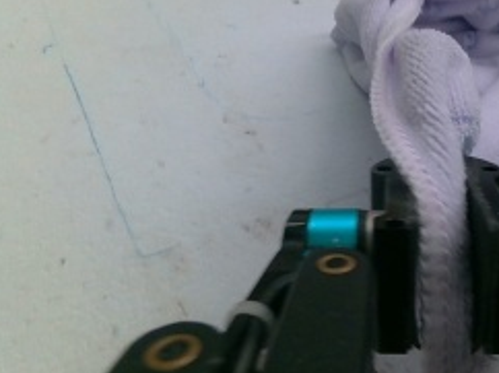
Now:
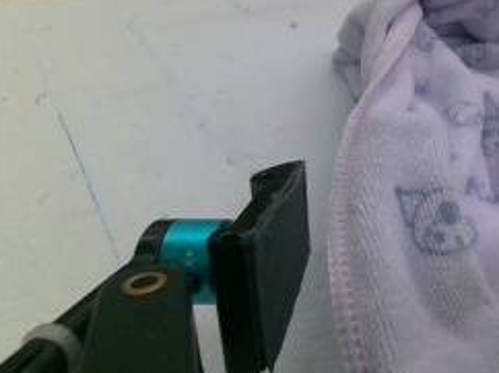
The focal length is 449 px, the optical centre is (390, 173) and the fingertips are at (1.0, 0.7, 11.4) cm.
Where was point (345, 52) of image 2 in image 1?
[341, 32]
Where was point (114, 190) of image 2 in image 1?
[115, 136]
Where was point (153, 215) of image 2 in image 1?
[150, 162]
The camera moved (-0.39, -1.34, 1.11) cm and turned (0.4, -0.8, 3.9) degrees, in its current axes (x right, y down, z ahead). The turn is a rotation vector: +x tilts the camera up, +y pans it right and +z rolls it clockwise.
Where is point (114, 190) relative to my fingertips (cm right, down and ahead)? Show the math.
Same point in image 1: (115, 136)
Lens distortion: small
Corrected for the turn = (115, 136) rotated by (-0.4, 0.8, -3.9) degrees = (122, 158)
Shift in y = 158 - 190 = -32 px
Pixels from centre = 158 - 173 = -15 px
Depth = (focal length · move down - pixels from centre · move ahead) / shift = (449 · (-1.34) - (-15) · 1.11) / (-32) = (-601.66 - (-16.65)) / (-32) = -585.01 / (-32) = 18.3 cm
Right of the camera = (x - centre x) · depth / focal length = (114 - 390) · 18.3 / 449 = -11.2 cm
Down from the camera = (y - centre y) · depth / focal length = (190 - 173) · 18.3 / 449 = 0.7 cm
From the fingertips = (right, down, depth) - fingertips = (-11.2, 0.7, 18.3) - (1.0, 0.7, 11.4) = (-12.2, 0.0, 6.9) cm
If I closed now, would that point be between the fingertips? no
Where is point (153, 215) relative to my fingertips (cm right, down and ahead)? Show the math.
Same point in image 1: (150, 162)
Lens distortion: small
Corrected for the turn = (150, 162) rotated by (-0.4, 0.8, -3.9) degrees = (158, 181)
Shift in y = 181 - 215 = -34 px
Pixels from centre = 181 - 173 = 8 px
Depth = (focal length · move down - pixels from centre · move ahead) / shift = (449 · (-1.34) - 8 · 1.11) / (-34) = (-601.66 - 8.88) / (-34) = -610.54 / (-34) = 18.0 cm
Right of the camera = (x - centre x) · depth / focal length = (153 - 390) · 18.0 / 449 = -9.5 cm
Down from the camera = (y - centre y) · depth / focal length = (215 - 173) · 18.0 / 449 = 1.7 cm
From the fingertips = (right, down, depth) - fingertips = (-9.5, 1.7, 18.0) - (1.0, 0.7, 11.4) = (-10.5, 1.0, 6.6) cm
If I closed now, would that point be between the fingertips? no
